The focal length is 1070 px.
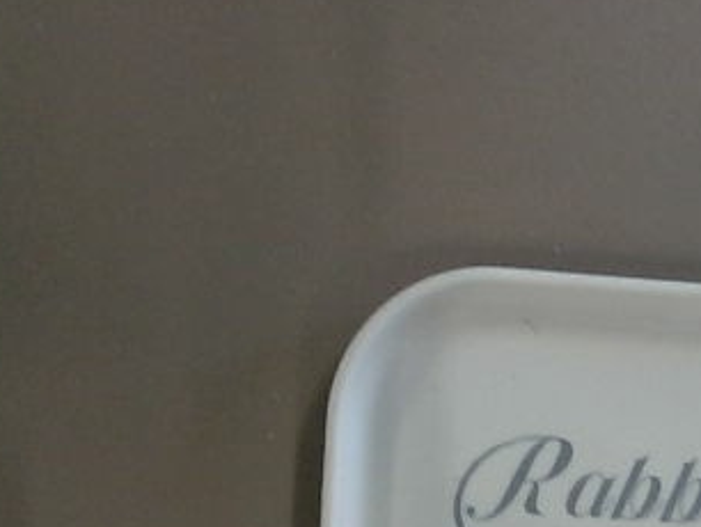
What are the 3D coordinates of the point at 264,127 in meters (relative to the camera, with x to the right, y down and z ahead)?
(-0.019, -0.030, 0.245)

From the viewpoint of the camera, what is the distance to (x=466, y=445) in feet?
0.77

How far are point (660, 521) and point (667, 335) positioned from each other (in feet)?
0.14

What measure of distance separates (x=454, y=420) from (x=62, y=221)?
0.10m

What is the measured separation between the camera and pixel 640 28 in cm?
24.9

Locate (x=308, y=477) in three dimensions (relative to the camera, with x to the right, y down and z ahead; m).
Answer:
(-0.010, 0.048, 0.235)

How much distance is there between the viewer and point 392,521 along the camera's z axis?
0.23 m

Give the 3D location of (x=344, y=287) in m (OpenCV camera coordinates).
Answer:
(-0.001, 0.005, 0.241)

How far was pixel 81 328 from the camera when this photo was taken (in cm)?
23.9

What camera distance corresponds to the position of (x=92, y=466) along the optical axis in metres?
0.23

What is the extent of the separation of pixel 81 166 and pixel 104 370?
4.5 centimetres

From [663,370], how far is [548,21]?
0.08 meters

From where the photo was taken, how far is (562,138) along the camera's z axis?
0.805ft

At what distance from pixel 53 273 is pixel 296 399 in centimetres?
5.9

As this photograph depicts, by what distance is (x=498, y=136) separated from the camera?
9.65 inches

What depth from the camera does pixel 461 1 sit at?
0.25m

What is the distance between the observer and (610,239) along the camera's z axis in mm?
243

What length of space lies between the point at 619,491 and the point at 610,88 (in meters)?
0.09
